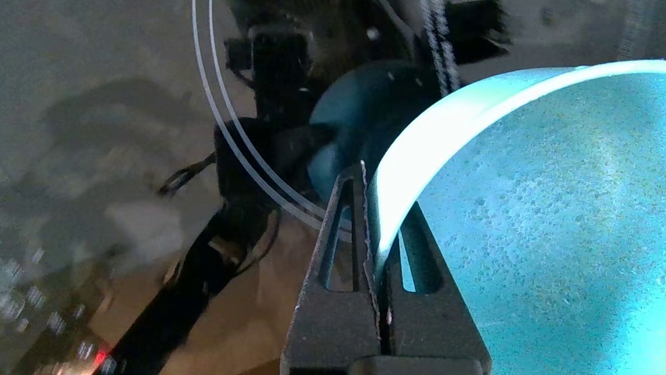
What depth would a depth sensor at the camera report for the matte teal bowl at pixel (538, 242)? 17.9 centimetres
